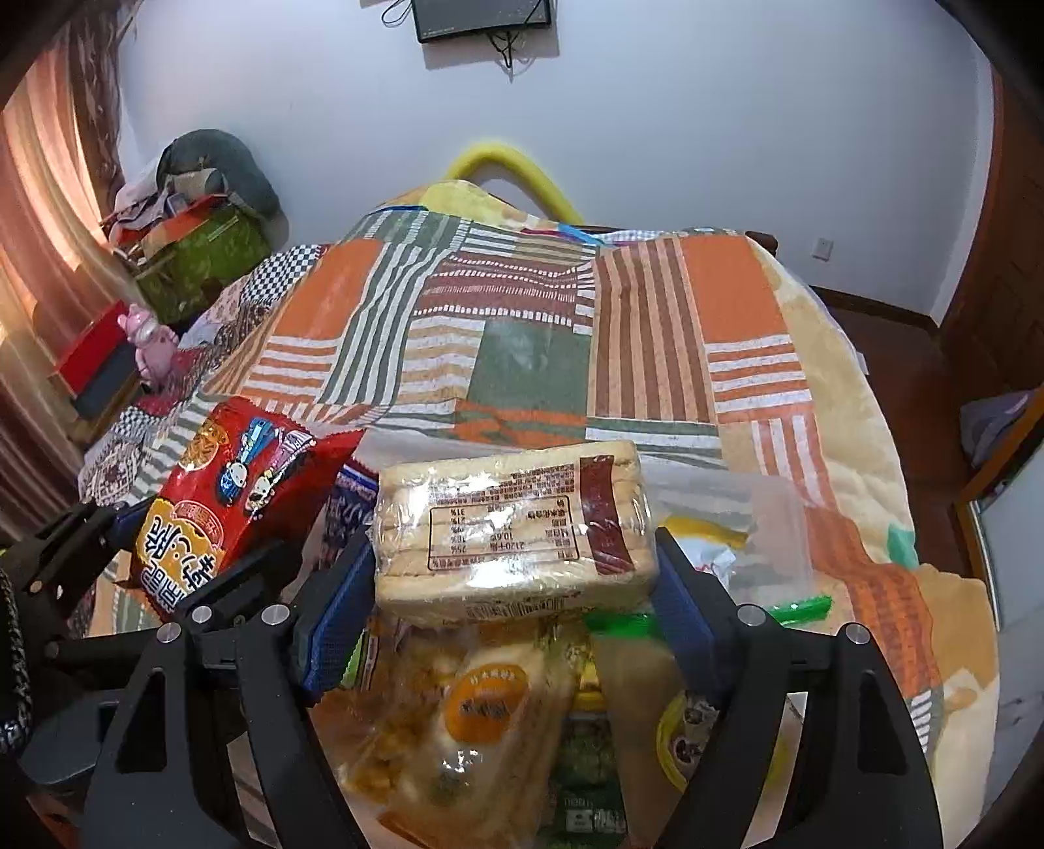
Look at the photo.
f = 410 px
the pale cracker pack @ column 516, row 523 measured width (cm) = 4
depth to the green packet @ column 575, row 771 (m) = 0.10
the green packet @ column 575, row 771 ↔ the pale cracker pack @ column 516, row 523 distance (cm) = 9
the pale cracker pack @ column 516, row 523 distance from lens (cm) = 9
